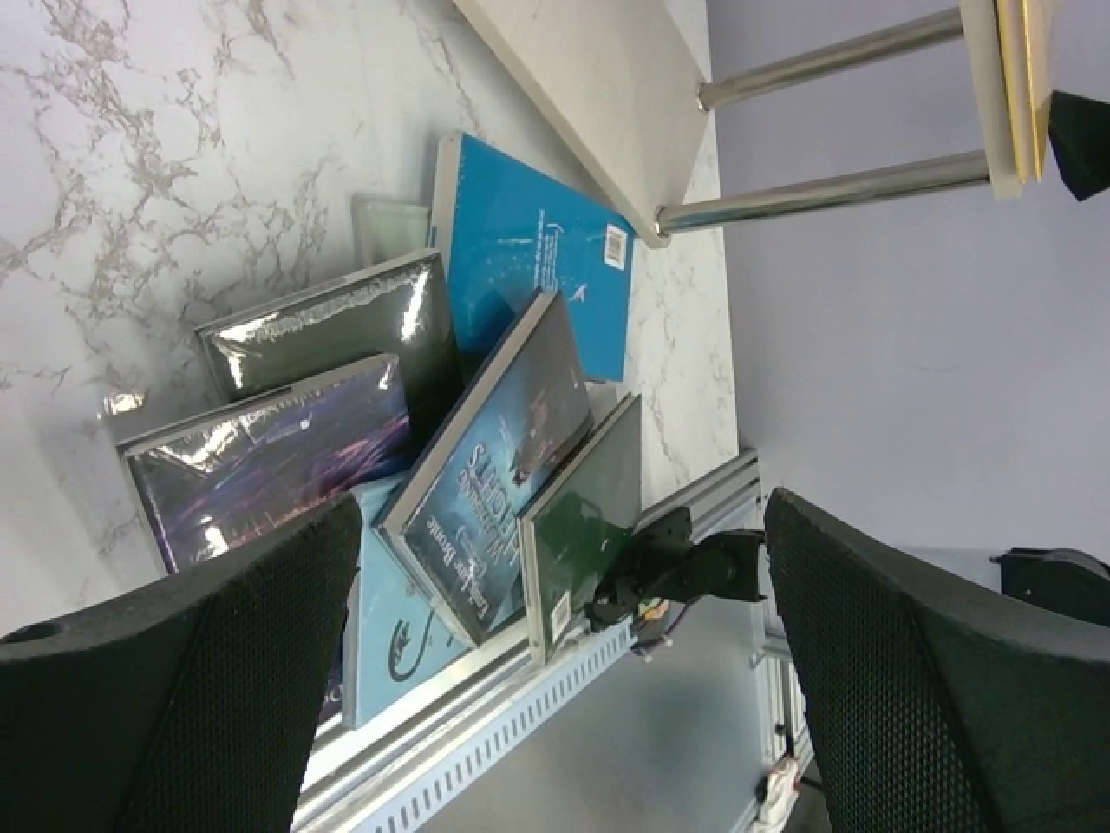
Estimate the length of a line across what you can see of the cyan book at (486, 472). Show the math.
True size: about 22.4 cm
Opposite edges: (425, 594), (566, 313)
Apparent size = sqrt((566 - 425)^2 + (594 - 313)^2) = 314 px
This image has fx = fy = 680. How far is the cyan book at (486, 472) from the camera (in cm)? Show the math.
Depth = focal length * true size / apparent size = 680 * 22.4 / 314 = 48.5 cm
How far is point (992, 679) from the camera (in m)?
0.068
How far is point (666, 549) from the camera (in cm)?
68.7
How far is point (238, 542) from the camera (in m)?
0.350
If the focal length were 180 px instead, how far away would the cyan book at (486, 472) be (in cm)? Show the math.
Depth = focal length * true size / apparent size = 180 * 22.4 / 314 = 12.8 cm
